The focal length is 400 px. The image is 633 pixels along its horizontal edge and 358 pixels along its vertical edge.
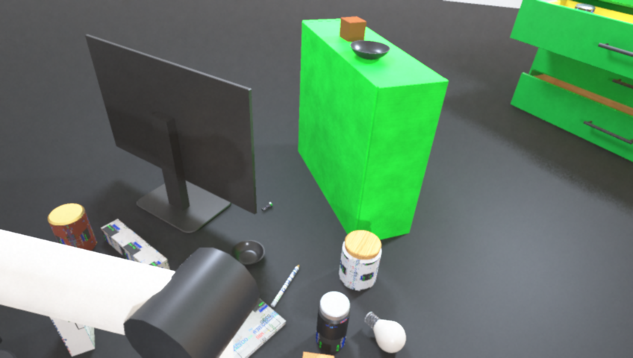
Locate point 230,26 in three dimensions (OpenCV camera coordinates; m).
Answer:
(-0.542, -0.960, 2.522)

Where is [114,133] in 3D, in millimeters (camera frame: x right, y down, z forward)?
(-572, -130, 1136)

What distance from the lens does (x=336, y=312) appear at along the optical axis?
726 millimetres

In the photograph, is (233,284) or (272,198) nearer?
(233,284)

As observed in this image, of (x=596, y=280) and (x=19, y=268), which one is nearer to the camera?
(x=19, y=268)

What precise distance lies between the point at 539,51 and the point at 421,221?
105.4 centimetres

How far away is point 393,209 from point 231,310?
2.208ft

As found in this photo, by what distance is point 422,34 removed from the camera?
8.531 ft

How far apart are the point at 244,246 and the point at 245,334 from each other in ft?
0.794

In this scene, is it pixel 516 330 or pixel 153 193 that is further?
pixel 153 193

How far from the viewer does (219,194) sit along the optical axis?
1.001 m

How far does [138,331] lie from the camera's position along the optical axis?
36.8cm

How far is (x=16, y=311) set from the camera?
824mm

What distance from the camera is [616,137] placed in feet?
4.651

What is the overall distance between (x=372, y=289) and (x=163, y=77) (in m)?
0.673

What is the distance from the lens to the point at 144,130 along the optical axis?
1044 millimetres

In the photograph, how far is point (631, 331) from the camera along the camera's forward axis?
86.4cm
